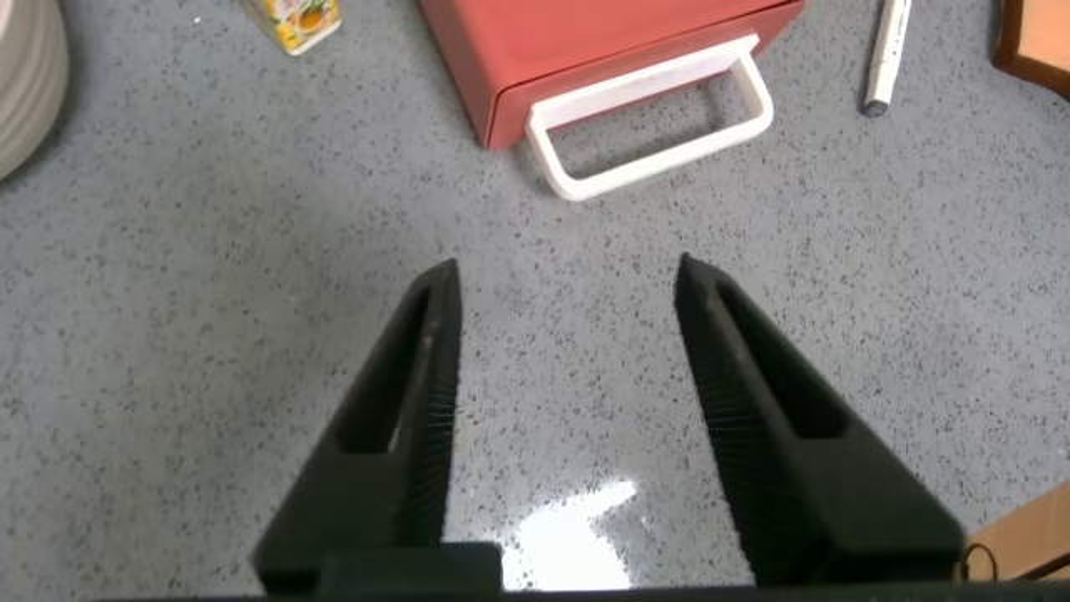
Would the white handle make it through a 88 mm-wide passage? (yes/no)
Yes.
What's the range from the camera to the white handle? Give it in millimeters. Leave out the unit.
297
